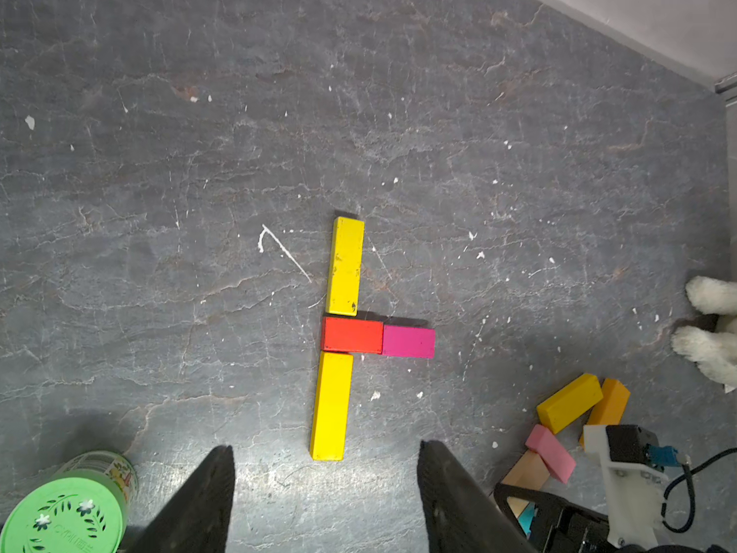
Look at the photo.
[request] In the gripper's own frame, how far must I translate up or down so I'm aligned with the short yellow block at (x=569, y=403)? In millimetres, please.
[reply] down by 208
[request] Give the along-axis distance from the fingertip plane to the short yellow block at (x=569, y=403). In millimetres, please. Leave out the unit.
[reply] 223
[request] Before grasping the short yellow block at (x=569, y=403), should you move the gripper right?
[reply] yes
